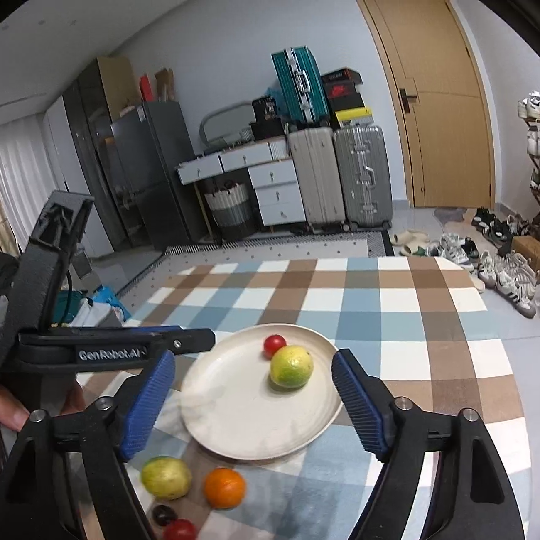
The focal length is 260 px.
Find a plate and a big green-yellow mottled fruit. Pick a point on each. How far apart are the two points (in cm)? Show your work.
Plate: at (233, 411), depth ≈ 27.5 cm
Big green-yellow mottled fruit: at (290, 370), depth ≈ 25.9 cm
Difference across the image ≈ 8.6 cm
Depth difference = 27.5 − 25.9 = 1.6 cm
Distance = √(difference across the image² + depth difference²) = √(8.6² + 1.6²) = 8.7 cm
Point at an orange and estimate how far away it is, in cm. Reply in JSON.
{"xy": [224, 484], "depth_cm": 17.1}
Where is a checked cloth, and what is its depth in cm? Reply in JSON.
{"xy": [415, 321], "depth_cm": 31.5}
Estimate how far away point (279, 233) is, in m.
2.000
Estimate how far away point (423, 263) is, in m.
0.426
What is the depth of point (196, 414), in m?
0.270
